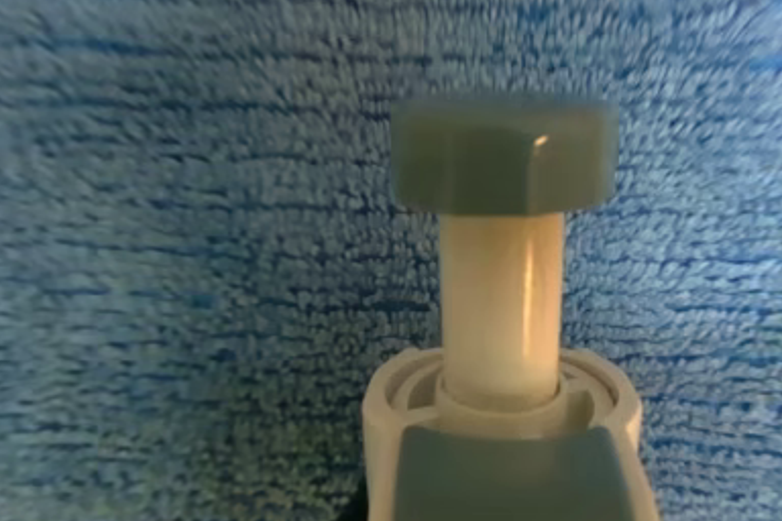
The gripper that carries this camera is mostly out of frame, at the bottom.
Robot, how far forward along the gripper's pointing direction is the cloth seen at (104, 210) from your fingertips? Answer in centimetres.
1.9
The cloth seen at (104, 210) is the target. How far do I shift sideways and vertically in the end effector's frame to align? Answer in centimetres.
left 5.8; up 3.9
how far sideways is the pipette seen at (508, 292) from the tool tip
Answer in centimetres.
right 0.4
